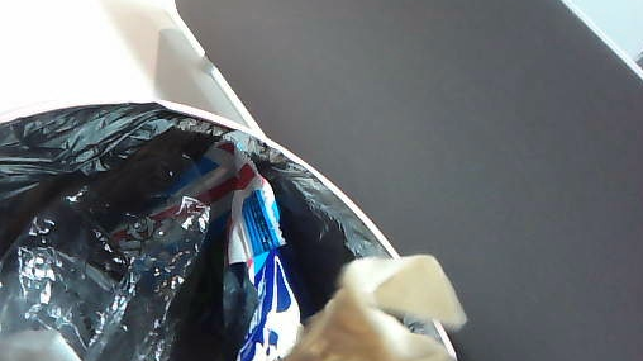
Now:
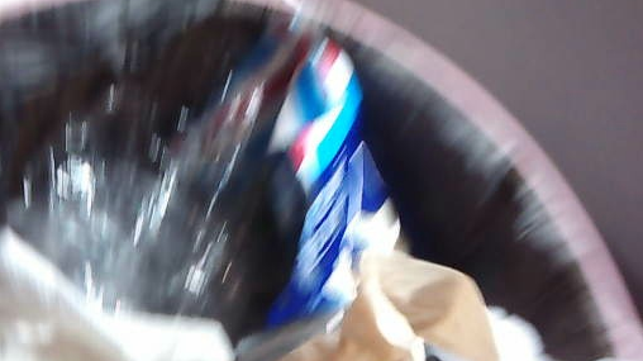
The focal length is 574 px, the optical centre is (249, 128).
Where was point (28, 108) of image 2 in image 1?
[4, 206]
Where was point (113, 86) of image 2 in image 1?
[79, 195]
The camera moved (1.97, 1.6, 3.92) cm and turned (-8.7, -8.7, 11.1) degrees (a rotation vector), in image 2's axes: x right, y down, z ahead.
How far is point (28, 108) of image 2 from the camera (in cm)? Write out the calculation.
Same point in image 1: (4, 206)
Lens distortion: small
With the camera's turn undone = (4, 206) rotated by (8.7, 8.7, -11.1) degrees = (114, 152)
Disparity in x = 114 - 28 = 86 px
Pixels from centre = 114 - 249 = -135 px
Depth = (focal length · move right - pixels from centre · move ahead) / disparity = (574 · 1.97 - (-135) · 3.92) / 86 = (1130.78 - (-529.2)) / 86 = 1659.98 / 86 = 19.3 cm
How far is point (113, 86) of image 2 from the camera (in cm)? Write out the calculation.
Same point in image 1: (79, 195)
Lens distortion: small
With the camera's turn undone = (79, 195) rotated by (8.7, 8.7, -11.1) degrees = (178, 129)
Disparity in x = 178 - 113 = 65 px
Pixels from centre = 178 - 249 = -71 px
Depth = (focal length · move right - pixels from centre · move ahead) / disparity = (574 · 1.97 - (-71) · 3.92) / 65 = (1130.78 - (-278.32)) / 65 = 1409.1 / 65 = 21.7 cm
